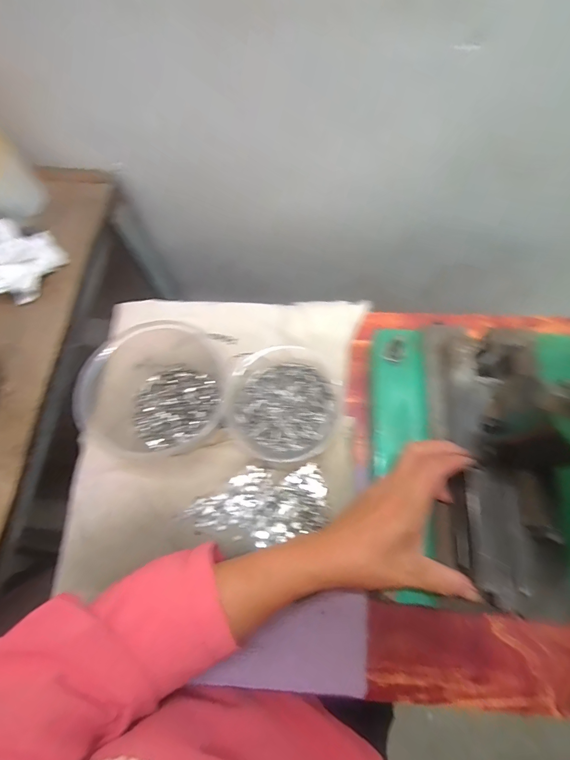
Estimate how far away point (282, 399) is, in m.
0.377
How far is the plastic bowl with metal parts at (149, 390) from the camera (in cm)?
38.7
